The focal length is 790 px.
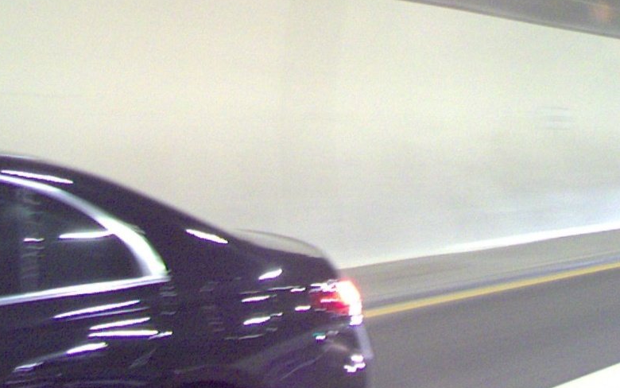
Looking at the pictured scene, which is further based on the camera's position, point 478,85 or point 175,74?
point 478,85

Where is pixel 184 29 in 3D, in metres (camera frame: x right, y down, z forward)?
(-1.20, -1.52, 7.45)

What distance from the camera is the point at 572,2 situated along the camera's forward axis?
37.2 feet

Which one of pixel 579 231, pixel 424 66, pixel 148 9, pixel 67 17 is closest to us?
pixel 67 17

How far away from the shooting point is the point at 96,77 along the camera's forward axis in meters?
6.96

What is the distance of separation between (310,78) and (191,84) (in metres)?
1.50

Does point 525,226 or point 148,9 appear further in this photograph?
point 525,226

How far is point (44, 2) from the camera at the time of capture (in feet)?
21.4

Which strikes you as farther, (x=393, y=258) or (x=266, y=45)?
(x=393, y=258)

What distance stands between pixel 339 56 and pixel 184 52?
79.2 inches

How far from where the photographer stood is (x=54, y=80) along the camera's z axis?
6731 mm

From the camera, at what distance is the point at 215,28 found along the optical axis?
25.1ft

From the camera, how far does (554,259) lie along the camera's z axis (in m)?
9.34

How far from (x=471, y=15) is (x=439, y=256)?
302 centimetres

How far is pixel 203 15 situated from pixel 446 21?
3.58 meters

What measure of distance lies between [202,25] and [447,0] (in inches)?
138

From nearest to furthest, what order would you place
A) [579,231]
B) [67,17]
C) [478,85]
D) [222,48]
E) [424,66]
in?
[67,17] → [222,48] → [424,66] → [478,85] → [579,231]

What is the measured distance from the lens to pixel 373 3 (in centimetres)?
890

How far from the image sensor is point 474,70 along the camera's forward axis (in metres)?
10.4

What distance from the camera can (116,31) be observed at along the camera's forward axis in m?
7.00

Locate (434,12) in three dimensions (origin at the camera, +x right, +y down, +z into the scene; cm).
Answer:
(152, -215, 954)

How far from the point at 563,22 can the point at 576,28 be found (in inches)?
15.6

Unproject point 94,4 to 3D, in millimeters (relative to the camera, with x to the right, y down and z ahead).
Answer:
(-1878, -1594, 6780)
